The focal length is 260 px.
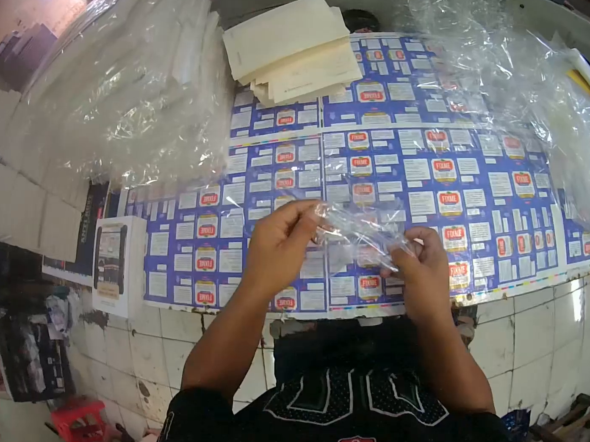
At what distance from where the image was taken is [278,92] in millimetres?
403

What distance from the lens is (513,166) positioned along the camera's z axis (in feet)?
1.158

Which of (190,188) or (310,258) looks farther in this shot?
(190,188)

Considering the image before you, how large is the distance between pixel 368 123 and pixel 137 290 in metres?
0.534

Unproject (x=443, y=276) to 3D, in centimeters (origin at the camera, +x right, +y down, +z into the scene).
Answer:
(17.7, 6.8, 27.1)

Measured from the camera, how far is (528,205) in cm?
33.3

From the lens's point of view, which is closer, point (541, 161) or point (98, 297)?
point (541, 161)

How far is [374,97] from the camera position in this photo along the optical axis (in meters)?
0.440

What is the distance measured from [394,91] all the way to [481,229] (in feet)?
0.997

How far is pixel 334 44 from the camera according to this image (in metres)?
0.387

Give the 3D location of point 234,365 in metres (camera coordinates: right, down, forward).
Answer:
(-0.082, 0.187, 0.295)

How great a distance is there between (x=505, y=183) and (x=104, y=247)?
2.625 ft

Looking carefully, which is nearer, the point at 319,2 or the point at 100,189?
the point at 319,2

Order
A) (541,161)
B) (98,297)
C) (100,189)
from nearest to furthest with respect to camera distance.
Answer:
(541,161)
(98,297)
(100,189)

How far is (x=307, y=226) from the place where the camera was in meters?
0.287

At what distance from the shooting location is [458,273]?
345 mm

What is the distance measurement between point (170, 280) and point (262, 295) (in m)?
0.256

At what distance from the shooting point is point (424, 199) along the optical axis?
0.380 m

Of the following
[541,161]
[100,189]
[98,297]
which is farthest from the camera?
[100,189]

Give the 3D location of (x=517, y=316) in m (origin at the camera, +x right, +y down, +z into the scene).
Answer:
(1.034, 0.463, 0.828)

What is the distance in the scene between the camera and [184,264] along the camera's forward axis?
44.2cm

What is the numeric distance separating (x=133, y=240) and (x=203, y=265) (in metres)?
0.162

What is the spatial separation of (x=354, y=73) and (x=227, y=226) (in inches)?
13.33
